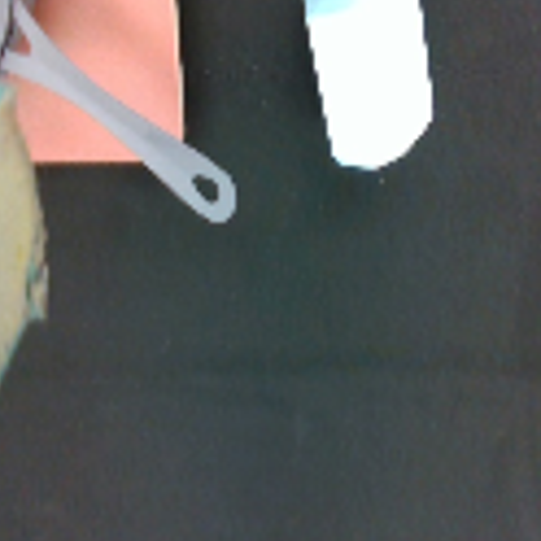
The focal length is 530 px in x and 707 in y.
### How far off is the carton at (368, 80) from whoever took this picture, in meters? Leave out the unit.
0.259

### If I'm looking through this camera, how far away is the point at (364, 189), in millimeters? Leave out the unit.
339

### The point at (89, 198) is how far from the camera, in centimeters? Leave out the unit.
34.0

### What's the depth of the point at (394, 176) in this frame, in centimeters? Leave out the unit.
33.7

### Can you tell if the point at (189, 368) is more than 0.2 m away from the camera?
yes

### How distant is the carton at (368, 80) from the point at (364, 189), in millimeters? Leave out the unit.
86

